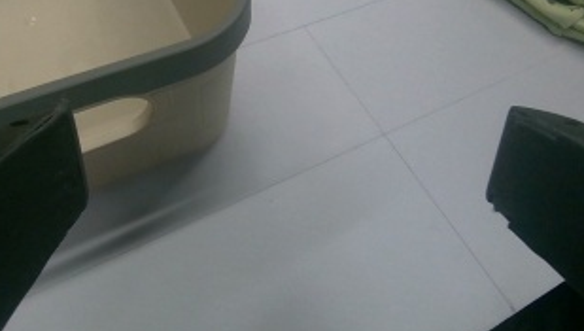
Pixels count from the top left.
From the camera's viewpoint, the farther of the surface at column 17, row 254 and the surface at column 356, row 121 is the surface at column 356, row 121.
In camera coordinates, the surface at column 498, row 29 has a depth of 288 mm.
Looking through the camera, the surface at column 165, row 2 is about 254 mm away.
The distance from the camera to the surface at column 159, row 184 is 202 mm.
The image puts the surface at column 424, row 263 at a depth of 204 mm.
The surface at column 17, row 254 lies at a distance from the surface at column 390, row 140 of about 199 mm.
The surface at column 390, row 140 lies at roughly 234 mm from the camera.
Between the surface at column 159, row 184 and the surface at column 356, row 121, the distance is 114 mm.
